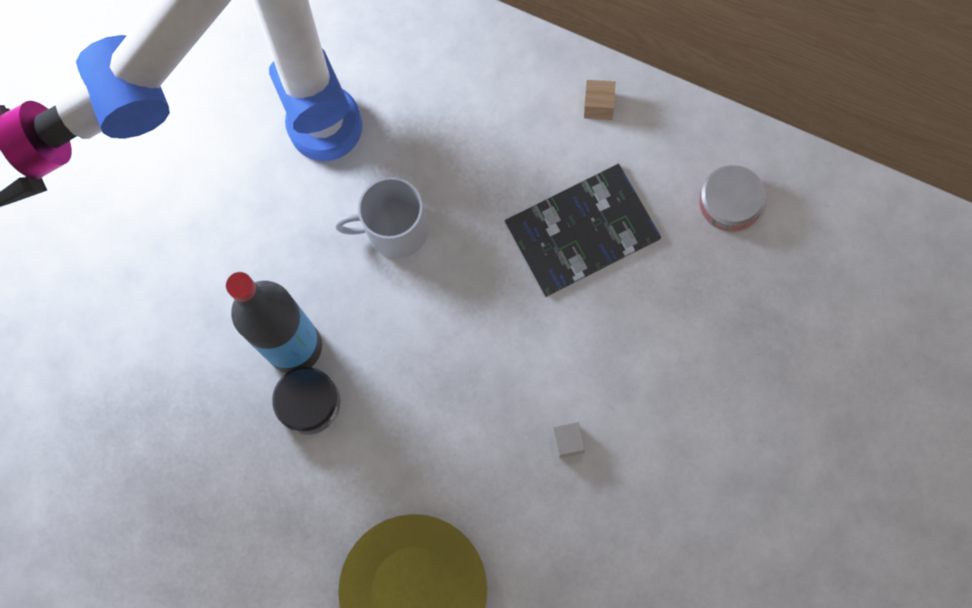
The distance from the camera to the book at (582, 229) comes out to 5.5 feet.
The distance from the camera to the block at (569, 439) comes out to 5.2 feet.
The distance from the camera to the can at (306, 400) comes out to 5.2 feet.
